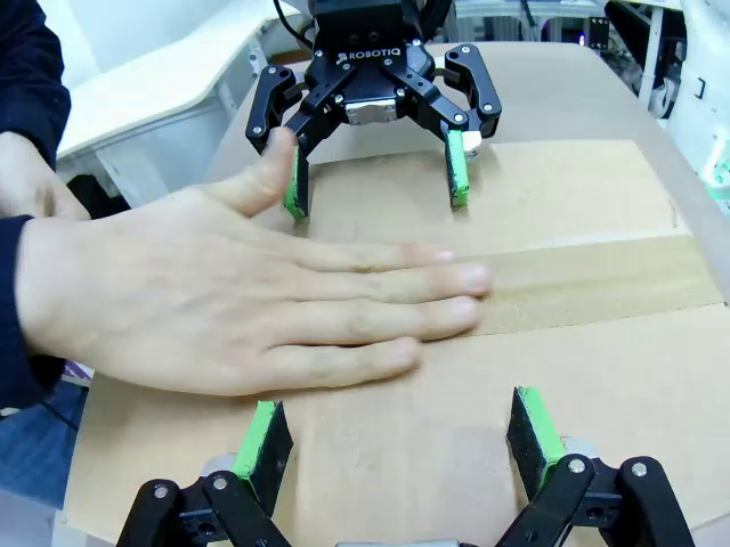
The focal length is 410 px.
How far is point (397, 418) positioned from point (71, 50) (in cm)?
168.2

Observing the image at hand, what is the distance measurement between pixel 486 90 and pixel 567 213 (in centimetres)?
8.6

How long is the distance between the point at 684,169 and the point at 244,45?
0.96 m

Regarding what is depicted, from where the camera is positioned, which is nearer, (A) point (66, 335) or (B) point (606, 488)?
(B) point (606, 488)

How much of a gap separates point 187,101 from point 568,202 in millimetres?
718

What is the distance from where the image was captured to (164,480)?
0.297ft

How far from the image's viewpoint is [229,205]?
6.68 inches

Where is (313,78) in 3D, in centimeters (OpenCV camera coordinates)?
(-3.3, -13.0, 24.4)

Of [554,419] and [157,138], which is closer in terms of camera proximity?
[554,419]

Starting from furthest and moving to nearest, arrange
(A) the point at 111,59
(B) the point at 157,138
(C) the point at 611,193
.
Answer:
(B) the point at 157,138, (A) the point at 111,59, (C) the point at 611,193

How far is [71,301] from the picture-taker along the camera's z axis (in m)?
0.12

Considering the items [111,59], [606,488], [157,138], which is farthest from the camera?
[157,138]

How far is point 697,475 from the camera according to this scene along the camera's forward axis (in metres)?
0.11

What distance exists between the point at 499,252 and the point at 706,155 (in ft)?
1.87

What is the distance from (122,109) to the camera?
0.77 metres

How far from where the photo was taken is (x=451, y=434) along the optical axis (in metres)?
0.14

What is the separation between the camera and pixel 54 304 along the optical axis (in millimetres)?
118

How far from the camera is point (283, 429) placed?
13.3 centimetres

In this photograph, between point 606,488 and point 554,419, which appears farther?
point 554,419

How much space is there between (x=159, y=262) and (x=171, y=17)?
191.6 cm

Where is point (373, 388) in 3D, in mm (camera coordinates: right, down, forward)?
(4, 44, 165)

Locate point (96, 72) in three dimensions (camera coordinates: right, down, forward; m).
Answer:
(-0.984, -0.762, 1.154)

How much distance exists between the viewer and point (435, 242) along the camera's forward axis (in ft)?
0.71
